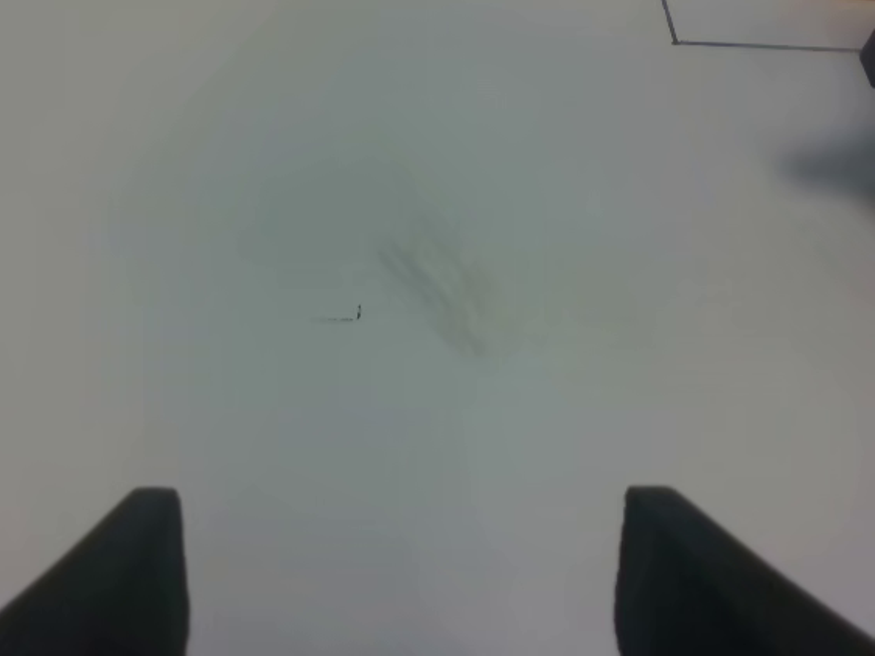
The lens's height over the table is 33 cm.
